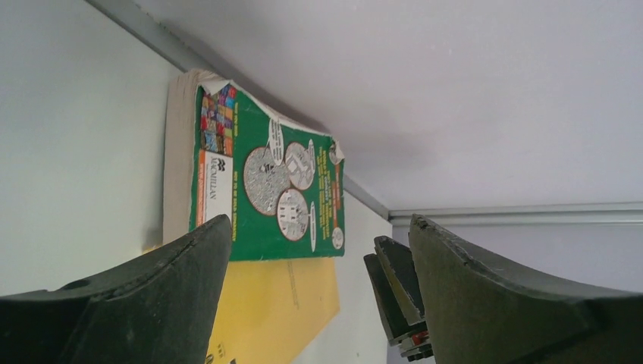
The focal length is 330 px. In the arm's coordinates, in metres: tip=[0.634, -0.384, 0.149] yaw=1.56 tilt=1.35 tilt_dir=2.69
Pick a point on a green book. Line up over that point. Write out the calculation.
Green book: pixel (265, 190)
Going straight down, the gripper lands at: (146, 230)
Gap right in the image ≈ 0.070 m
Gap up in the image ≈ 0.033 m
Image right, in the arm's axes = (cos(yaw), sin(yaw)) = (cos(1.56), sin(1.56)) = (0.011, 1.000)
Image up, in the arm's axes = (-sin(yaw), cos(yaw)) = (-1.000, 0.011)
Move = gap right × image right + gap up × image up = 0.070 × (0.011, 1.000) + 0.033 × (-1.000, 0.011) = (-0.032, 0.070) m
Target = tip + move = (0.634, -0.384) + (-0.032, 0.070) = (0.602, -0.314) m
Distance to move = √((-0.032)² + 0.070²) = 0.077 m
Lined up before moving (within 0.02 m)? 0.077 ≥ 0.02, so no
